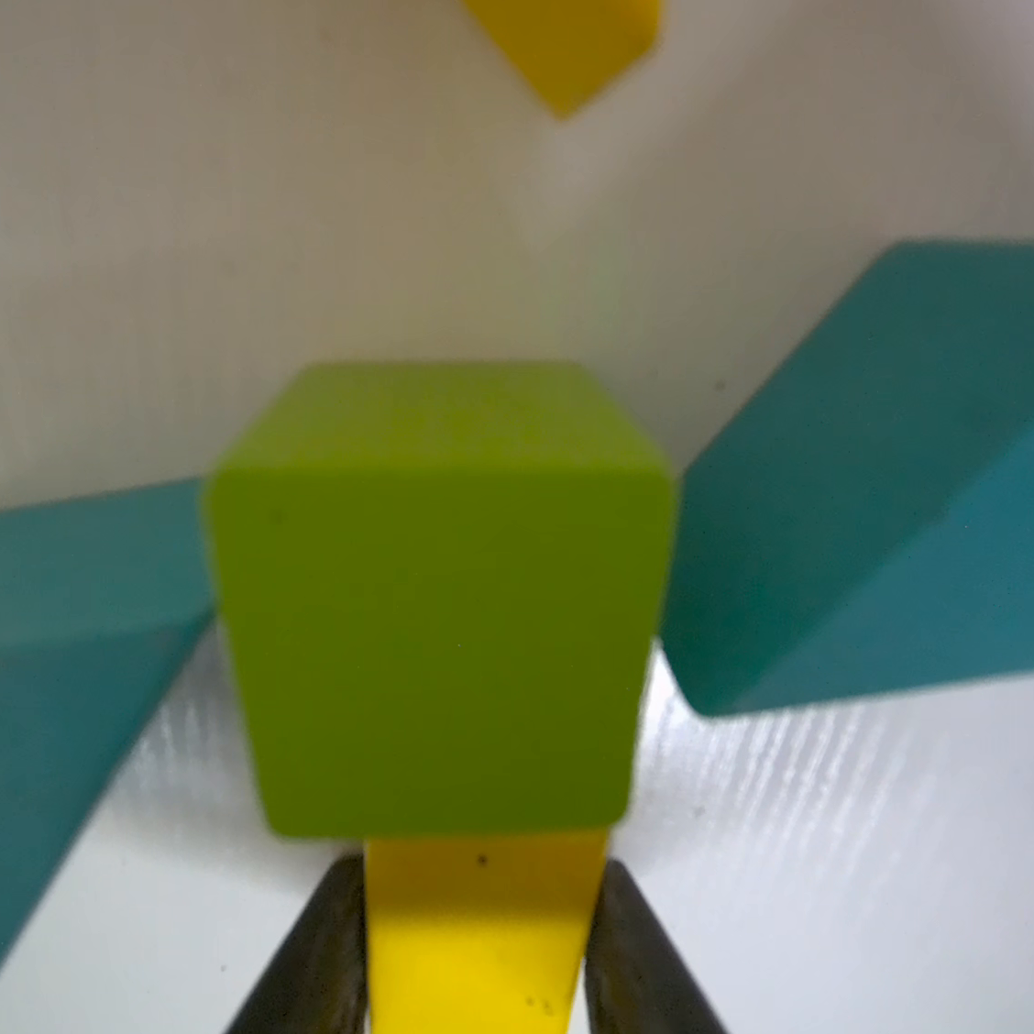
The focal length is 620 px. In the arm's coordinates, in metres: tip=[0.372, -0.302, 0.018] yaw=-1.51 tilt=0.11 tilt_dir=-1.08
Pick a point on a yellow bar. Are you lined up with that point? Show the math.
Yellow bar: at (478, 910)
Spot straight below the gripper: (481, 892)
Gap right in the image ≈ -0.001 m
Gap up in the image ≈ 0.014 m, ignoring height (the point only appears below the landing spot because of the viewpoint)
Image right, in the arm's axes = (cos(yaw), sin(yaw)) = (cos(-1.51), sin(-1.51)) = (0.061, -0.998)
Image up, in the arm's axes = (-sin(yaw), cos(yaw)) = (0.998, 0.061)
Move = gap right * image right + gap up * image up = -0.001 * (0.061, -0.998) + 0.014 * (0.998, 0.061) = (0.014, 0.002) m
Goal = tip + move = (0.372, -0.302) + (0.014, 0.002) = (0.386, -0.300) m
Length of the move = sqrt(0.014^2 + 0.002^2) = 0.014 m
Lined up (within 0.02 m)? 0.014 < 0.02, so yes
